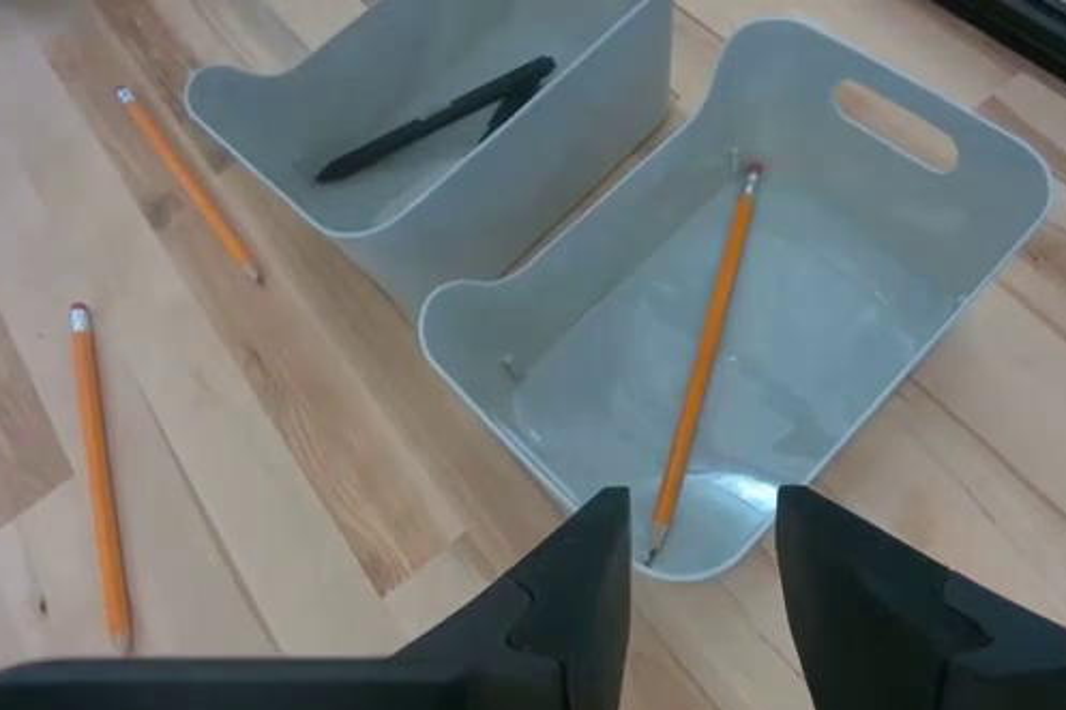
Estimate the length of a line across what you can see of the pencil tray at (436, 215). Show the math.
Physical size ≈ 20.6 cm
Edge pixels: (286, 200), (670, 50)
Size in pixels = √((670 - 286)² + (200 - 50)²) = 412 px
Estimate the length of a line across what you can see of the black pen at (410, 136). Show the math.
Physical size ≈ 13.8 cm
Edge pixels: (322, 181), (554, 65)
Size in pixels = √((554 - 322)² + (181 - 65)²) = 259 px
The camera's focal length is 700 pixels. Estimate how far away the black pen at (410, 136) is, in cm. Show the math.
Depth = focal length × physical size / size in pixels = 700 × 13.8 / 259 = 37.3 cm
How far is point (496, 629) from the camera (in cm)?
6.3
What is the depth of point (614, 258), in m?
0.31
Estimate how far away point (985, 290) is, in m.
0.31
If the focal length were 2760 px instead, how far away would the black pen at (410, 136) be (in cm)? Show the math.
Depth = focal length × physical size / size in pixels = 2760 × 13.8 / 259 = 147.1 cm
